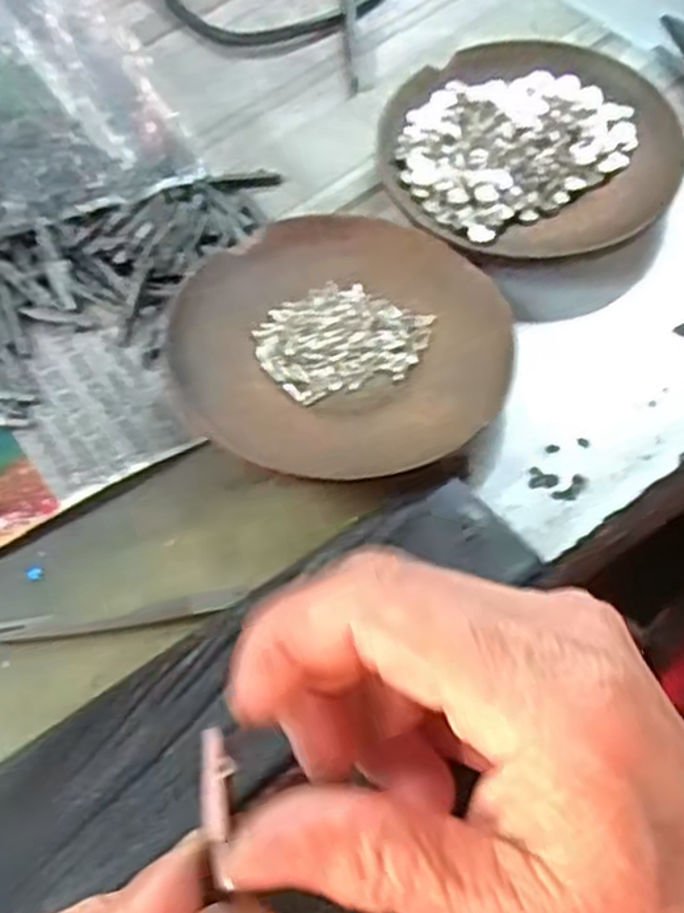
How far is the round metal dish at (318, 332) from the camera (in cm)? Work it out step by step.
Endpoints: (164, 347), (514, 347)
True size ≈ 12.0 cm
Size in the image = 514 - 164 = 350 px
Focal length ≈ 930 px
Distance from the camera = focal length * true size / size in the image = 930 * 12.0 / 350 = 31.9 cm
